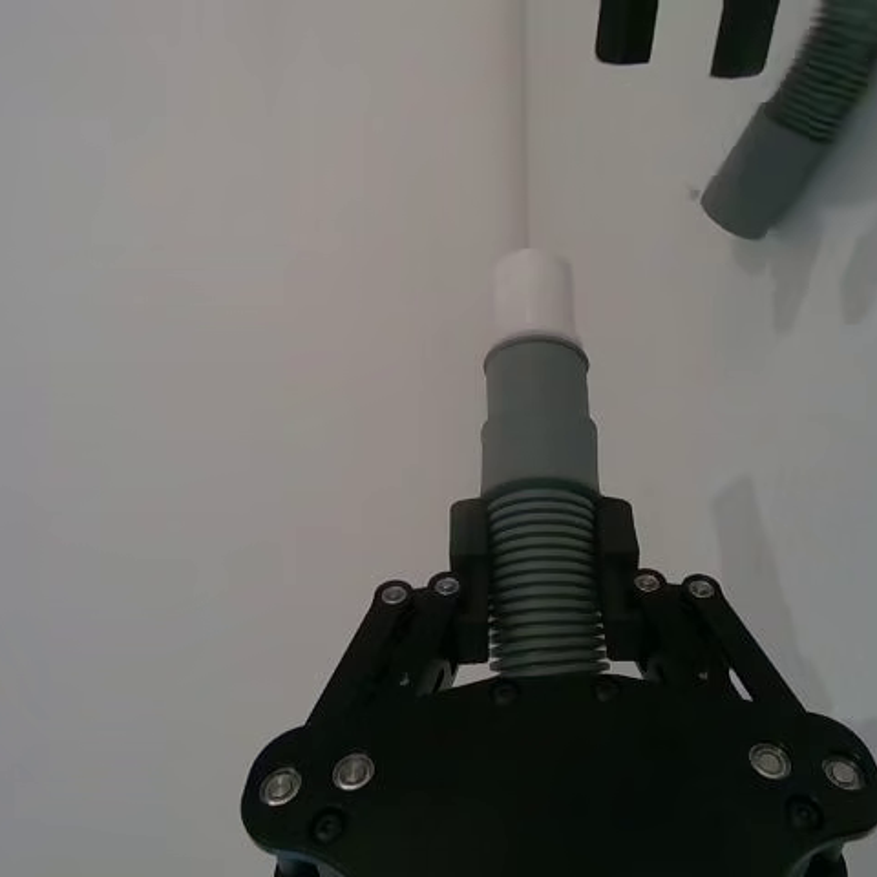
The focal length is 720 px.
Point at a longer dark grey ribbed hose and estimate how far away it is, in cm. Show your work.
Position in the image: (770, 165)
Edge pixels: (778, 91), (839, 130)
Size in pixels = sqrt((839 - 778)^2 + (130 - 91)^2) = 72 px
Real size: about 2.4 cm
Distance from the camera = focal length * real size / size in pixels = 720 * 2.4 / 72 = 24.0 cm
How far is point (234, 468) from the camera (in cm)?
40.2
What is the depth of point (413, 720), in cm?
11.3
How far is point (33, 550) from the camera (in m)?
0.367
